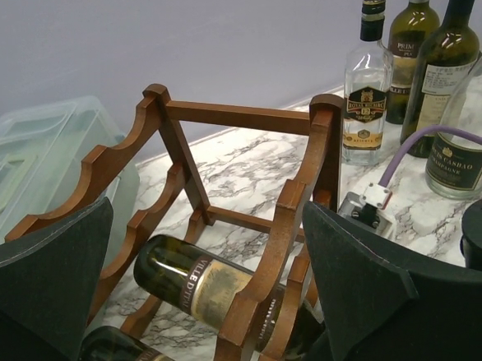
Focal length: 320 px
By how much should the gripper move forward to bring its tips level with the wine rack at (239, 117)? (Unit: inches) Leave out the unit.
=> 7.4
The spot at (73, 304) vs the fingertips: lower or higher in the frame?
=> lower
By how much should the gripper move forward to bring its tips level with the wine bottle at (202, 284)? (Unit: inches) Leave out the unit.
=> 1.5
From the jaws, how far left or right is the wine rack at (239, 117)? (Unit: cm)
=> right: 2.7
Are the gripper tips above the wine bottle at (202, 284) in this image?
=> yes
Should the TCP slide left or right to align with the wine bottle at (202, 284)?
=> left
